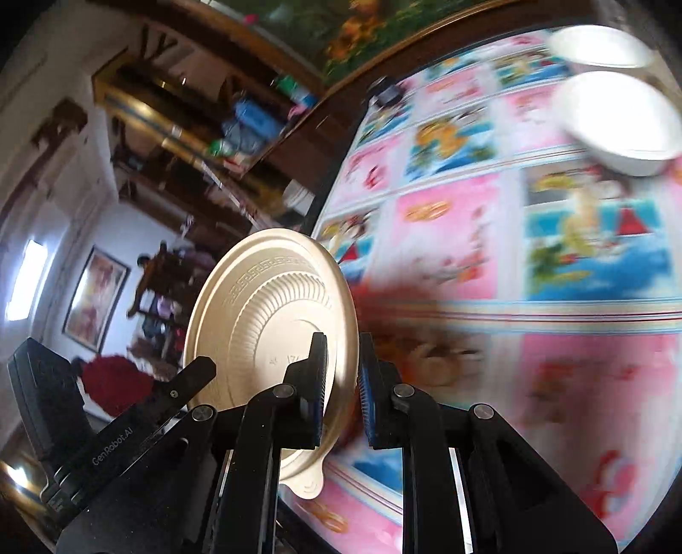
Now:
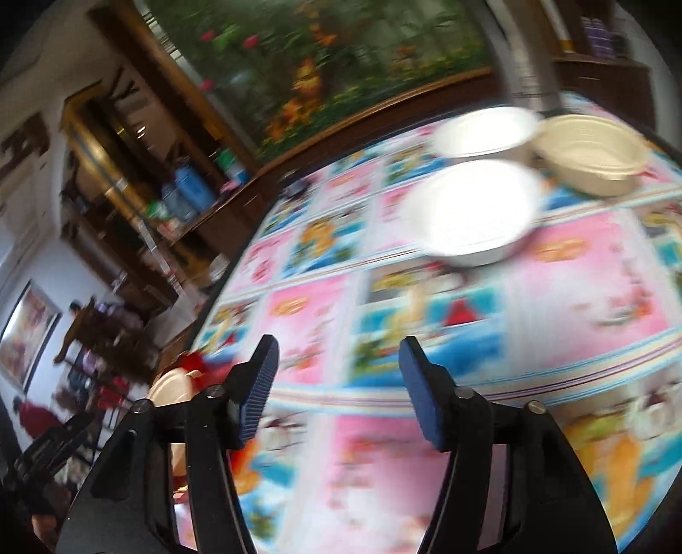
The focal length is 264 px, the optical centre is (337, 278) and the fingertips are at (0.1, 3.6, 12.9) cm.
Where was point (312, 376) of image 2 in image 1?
[482, 289]
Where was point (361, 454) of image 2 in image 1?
[555, 383]
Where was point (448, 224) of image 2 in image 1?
[602, 127]
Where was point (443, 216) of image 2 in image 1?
[590, 120]
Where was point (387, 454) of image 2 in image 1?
[584, 381]
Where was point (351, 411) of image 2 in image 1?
[541, 329]
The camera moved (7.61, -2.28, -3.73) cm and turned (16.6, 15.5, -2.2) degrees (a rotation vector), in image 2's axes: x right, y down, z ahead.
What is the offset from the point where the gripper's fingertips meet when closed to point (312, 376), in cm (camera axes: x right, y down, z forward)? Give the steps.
In image 1: (482, 289)
Lens distortion: too large to triangulate
Estimated depth ≈ 21.5 cm
Right of the camera ≈ -2.1 cm
Down from the camera ≈ 8.4 cm
From the fingertips = (right, down, depth) - fingertips = (-2.1, 8.4, 21.5) - (0.1, 3.6, 12.9) = (-2.2, 4.8, 8.6) cm
Would closing now pinch that exact spot? no
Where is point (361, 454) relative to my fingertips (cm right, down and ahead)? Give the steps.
In image 1: (555, 383)
Lens distortion: too large to triangulate
Estimated depth ≈ 14.6 cm
Right of the camera ≈ 1.6 cm
Down from the camera ≈ 11.7 cm
From the fingertips = (right, down, depth) - fingertips = (1.6, 11.7, 14.6) - (0.1, 3.6, 12.9) = (1.5, 8.1, 1.7) cm
Would closing now pinch that exact spot? no
